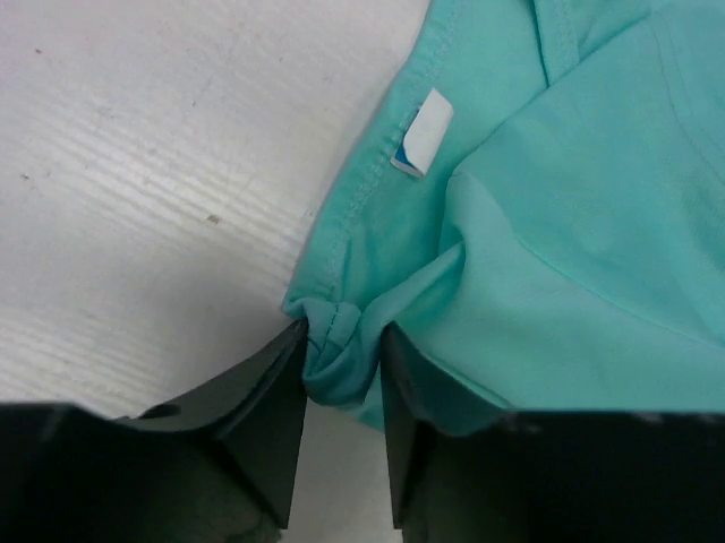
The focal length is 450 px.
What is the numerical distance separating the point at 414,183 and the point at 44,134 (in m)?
0.115

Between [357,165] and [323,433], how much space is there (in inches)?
3.72

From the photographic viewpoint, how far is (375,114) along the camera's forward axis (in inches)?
6.24

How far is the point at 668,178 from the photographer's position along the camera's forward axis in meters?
0.187

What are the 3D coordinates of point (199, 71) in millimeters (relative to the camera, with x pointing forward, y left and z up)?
(140, 51, 65)

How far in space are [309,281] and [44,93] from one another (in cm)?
9.5

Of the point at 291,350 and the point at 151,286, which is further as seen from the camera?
the point at 151,286

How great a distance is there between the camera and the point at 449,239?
0.519 feet

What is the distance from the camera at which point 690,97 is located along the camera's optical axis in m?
0.189

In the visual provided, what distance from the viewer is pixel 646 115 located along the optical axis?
0.183m

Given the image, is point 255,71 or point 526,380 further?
point 526,380

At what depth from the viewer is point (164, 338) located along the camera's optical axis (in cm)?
13.9

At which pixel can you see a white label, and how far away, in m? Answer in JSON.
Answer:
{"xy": [423, 134], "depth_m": 0.157}

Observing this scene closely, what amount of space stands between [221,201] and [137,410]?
0.230ft

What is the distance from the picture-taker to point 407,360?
10.4 cm

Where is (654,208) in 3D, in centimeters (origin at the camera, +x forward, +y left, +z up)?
(18.6, -12.4, 2.9)

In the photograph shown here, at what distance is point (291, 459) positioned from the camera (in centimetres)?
10.8

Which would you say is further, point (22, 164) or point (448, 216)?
point (448, 216)
